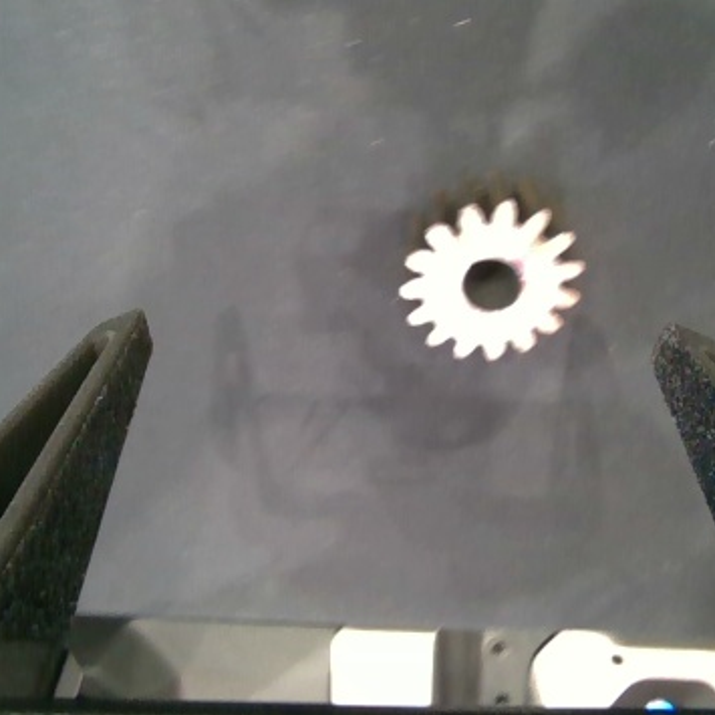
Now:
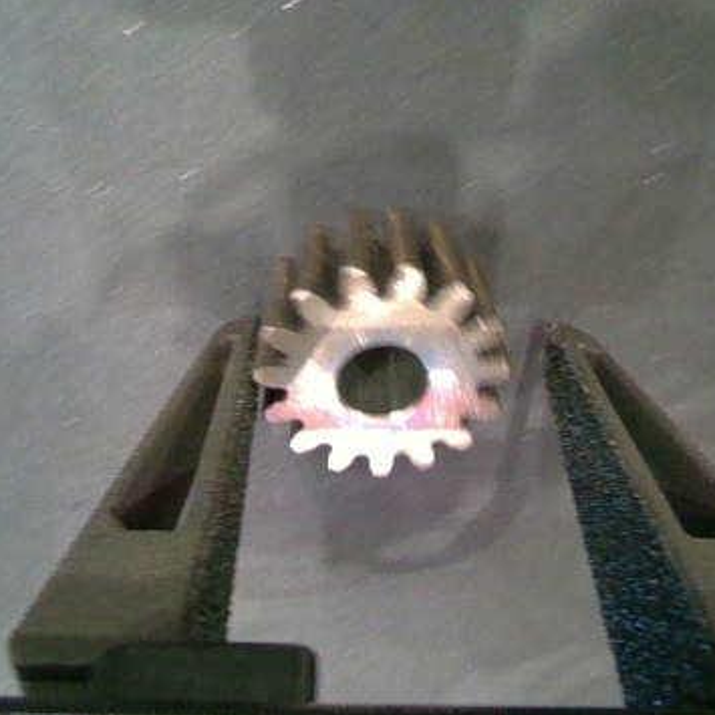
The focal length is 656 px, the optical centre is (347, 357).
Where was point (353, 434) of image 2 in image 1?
[474, 326]
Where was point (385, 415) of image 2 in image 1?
[497, 310]
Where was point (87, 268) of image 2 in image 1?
[289, 211]
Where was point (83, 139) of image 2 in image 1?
[299, 118]
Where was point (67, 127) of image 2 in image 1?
[290, 110]
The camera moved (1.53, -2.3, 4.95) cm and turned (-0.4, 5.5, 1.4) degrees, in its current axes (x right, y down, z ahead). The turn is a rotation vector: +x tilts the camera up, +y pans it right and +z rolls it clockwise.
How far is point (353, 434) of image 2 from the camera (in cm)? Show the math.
In image 1: (474, 326)
Lens distortion: small
Without the rotation = (474, 326) rotated by (0.4, -5.5, -1.4) degrees = (409, 320)
Shift in y = 320 - 434 = -114 px
Pixels from centre = 320 - 357 = -37 px
Depth = (focal length · move down - pixels from centre · move ahead) / shift = (656 · (-2.3) - (-37) · 4.95) / (-114) = (-1508.8 - (-183.15)) / (-114) = -1325.65 / (-114) = 11.6 cm
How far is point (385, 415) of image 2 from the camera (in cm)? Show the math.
In image 1: (497, 310)
Lens distortion: small
Without the rotation = (497, 310) rotated by (0.4, -5.5, -1.4) degrees = (431, 303)
Shift in y = 303 - 415 = -112 px
Pixels from centre = 303 - 357 = -54 px
Depth = (focal length · move down - pixels from centre · move ahead) / shift = (656 · (-2.3) - (-54) · 4.95) / (-112) = (-1508.8 - (-267.3)) / (-112) = -1241.5 / (-112) = 11.1 cm
